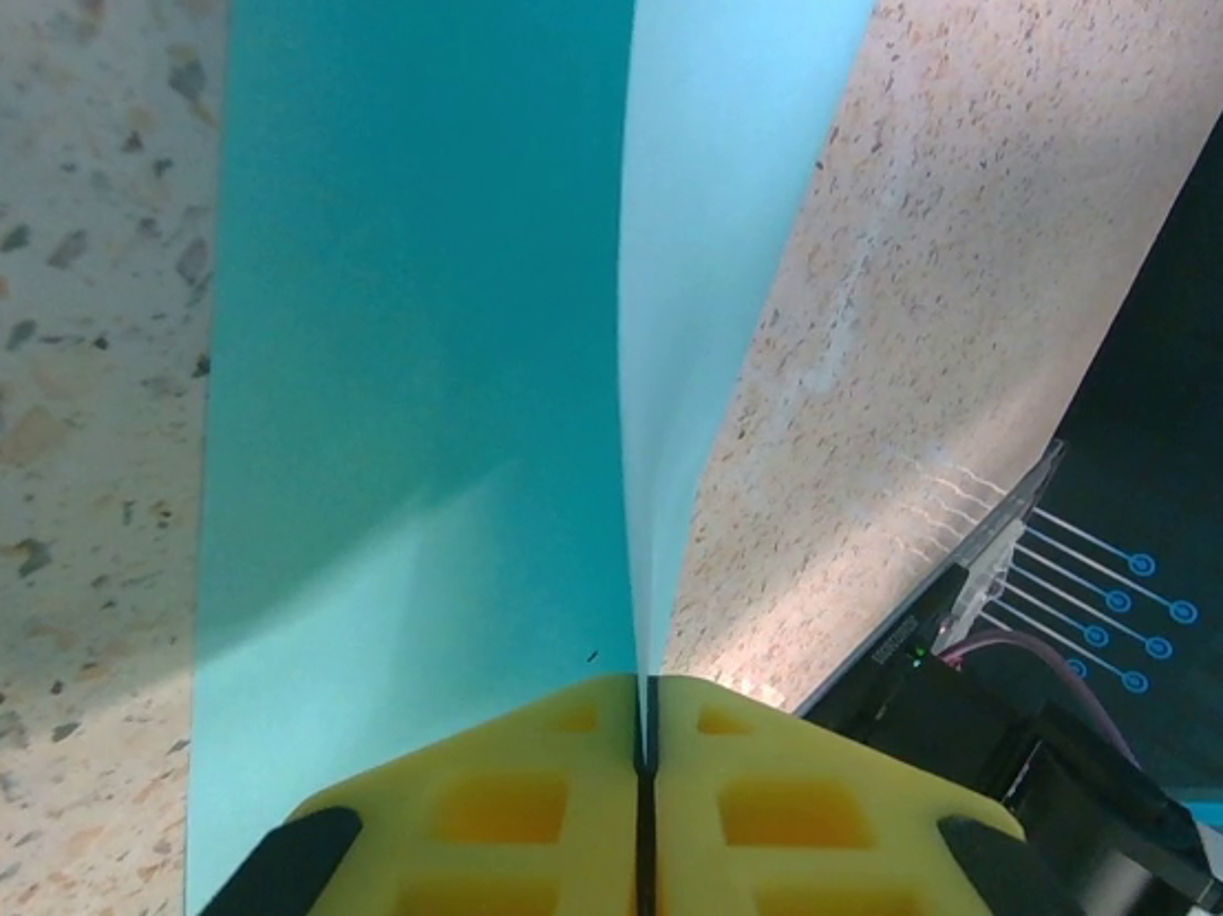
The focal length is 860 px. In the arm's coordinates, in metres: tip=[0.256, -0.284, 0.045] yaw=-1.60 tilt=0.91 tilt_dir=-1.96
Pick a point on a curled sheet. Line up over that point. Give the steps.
Curled sheet: at (526, 93)
Spot straight below the gripper: (437, 549)
Error right in the picture ≈ 0.022 m
Error up in the picture ≈ 0.053 m
Picture right, in the arm's axes = (cos(yaw), sin(yaw)) = (cos(-1.60), sin(-1.60)) = (-0.029, -1.000)
Picture up, in the arm's axes = (-sin(yaw), cos(yaw)) = (1.000, -0.029)
Move = error right * picture right + error up * picture up = 0.022 * (-0.029, -1.000) + 0.053 * (1.000, -0.029) = (0.052, -0.024) m
Target = tip + move = (0.256, -0.284) + (0.052, -0.024) = (0.308, -0.308) m
Length of the move = sqrt(0.052^2 + (-0.024)^2) = 0.057 m
Lined up before the move (within 0.02 m)? 0.057 >= 0.02, so no
